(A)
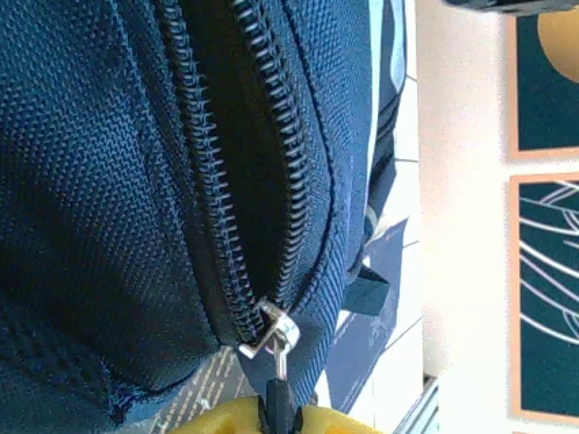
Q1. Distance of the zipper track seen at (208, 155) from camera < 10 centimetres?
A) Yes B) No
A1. A

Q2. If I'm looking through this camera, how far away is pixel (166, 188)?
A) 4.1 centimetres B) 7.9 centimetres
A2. B

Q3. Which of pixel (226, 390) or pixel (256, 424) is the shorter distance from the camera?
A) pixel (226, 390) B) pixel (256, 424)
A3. B

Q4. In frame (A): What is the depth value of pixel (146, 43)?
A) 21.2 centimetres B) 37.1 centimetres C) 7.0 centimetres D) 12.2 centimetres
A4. C

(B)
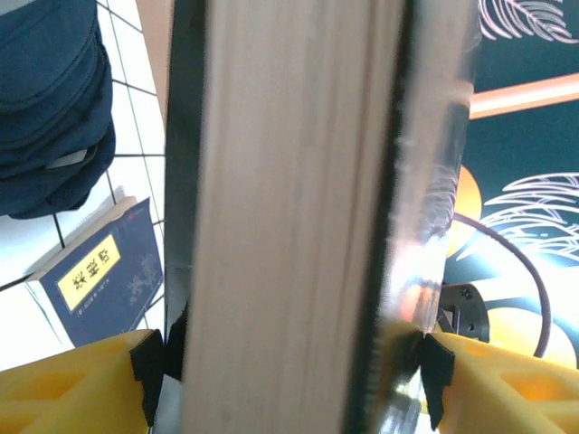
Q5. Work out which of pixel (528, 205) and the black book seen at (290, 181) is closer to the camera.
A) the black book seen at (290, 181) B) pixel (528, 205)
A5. A

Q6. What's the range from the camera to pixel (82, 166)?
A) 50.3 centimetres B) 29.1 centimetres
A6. B

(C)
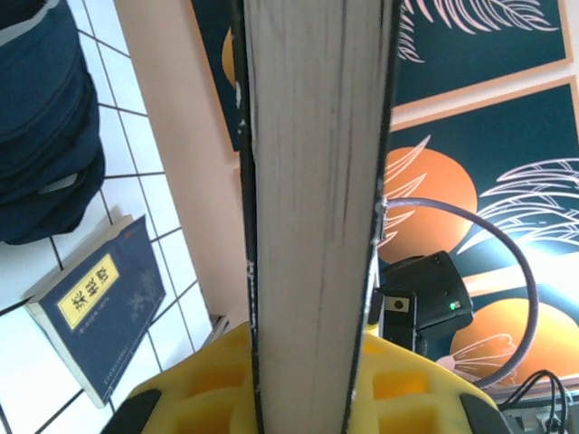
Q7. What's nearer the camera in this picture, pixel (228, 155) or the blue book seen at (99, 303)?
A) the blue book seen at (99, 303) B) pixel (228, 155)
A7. A

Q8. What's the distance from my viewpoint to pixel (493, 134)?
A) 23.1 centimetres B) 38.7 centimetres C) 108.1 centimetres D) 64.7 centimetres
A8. D

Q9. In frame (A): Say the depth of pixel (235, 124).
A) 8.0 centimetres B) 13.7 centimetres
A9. A

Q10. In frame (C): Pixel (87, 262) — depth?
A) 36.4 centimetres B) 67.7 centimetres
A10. A

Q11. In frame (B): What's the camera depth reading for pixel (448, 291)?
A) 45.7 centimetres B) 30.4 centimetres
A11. B

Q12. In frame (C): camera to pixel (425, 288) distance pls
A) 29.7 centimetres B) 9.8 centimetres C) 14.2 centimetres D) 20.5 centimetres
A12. A

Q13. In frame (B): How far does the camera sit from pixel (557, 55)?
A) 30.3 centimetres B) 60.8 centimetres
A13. B

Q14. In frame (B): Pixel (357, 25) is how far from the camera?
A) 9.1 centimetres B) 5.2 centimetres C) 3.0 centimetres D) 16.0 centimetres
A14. B

